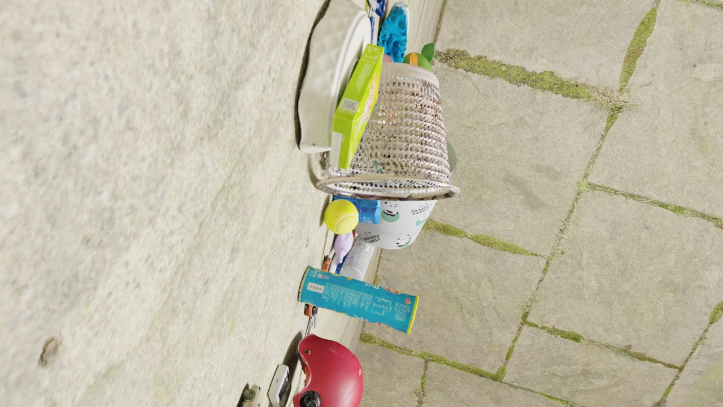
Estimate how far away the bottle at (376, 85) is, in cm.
105.5
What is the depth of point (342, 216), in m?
0.934
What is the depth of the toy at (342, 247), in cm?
120.9
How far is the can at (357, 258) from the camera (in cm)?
127.8
